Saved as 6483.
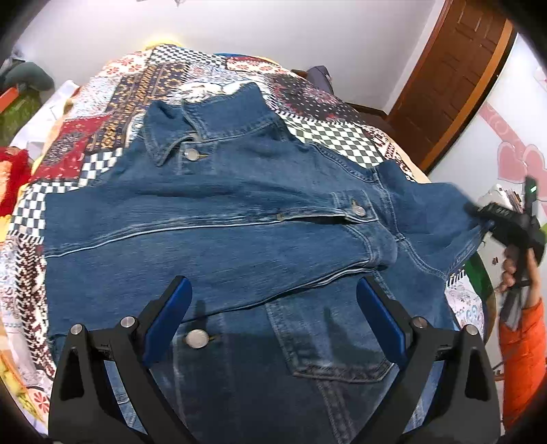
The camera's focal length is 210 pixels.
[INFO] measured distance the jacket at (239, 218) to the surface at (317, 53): 164.3 cm
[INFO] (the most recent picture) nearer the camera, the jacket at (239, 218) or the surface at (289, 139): the jacket at (239, 218)
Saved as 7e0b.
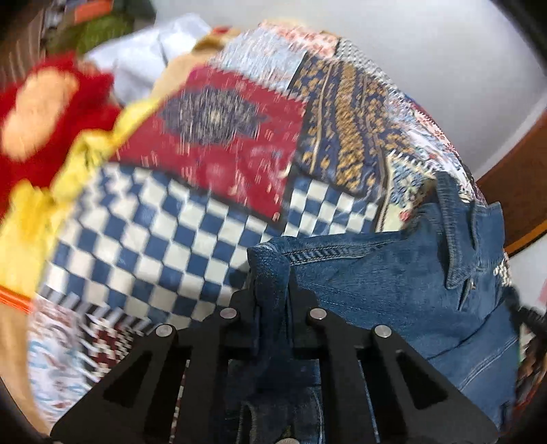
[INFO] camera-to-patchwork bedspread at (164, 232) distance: 11.9 cm
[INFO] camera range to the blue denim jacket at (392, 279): 13.8 cm
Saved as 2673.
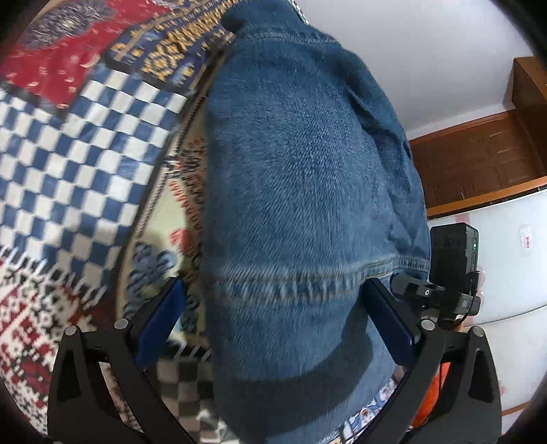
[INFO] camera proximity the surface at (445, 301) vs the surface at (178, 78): the surface at (178, 78)
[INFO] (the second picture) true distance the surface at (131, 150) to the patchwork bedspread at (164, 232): 7.7 cm
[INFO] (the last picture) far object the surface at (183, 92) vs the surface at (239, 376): the surface at (183, 92)
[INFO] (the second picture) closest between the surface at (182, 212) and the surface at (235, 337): the surface at (235, 337)
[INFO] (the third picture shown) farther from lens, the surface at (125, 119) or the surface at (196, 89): the surface at (196, 89)
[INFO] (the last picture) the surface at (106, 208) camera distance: 7.9 cm
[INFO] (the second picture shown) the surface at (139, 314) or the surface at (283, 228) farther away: the surface at (283, 228)
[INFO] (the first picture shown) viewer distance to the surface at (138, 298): 15.4 cm
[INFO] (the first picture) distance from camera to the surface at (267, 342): 14.3 cm
